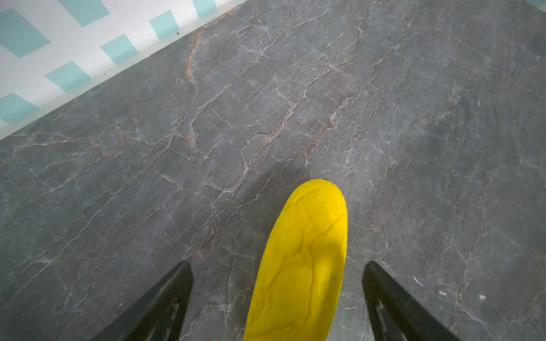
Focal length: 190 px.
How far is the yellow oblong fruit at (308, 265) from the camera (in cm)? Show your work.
Real span ≈ 4.8 cm
Edge pixels: (263, 255), (343, 274)
Span in pixels = √((343 − 263)² + (274 − 255)²) = 82 px
Depth = focal length × real span ÷ span in pixels = 190 × 4.8 ÷ 82 = 11.1 cm
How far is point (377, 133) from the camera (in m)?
0.187
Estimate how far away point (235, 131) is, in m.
0.184
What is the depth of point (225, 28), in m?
0.228
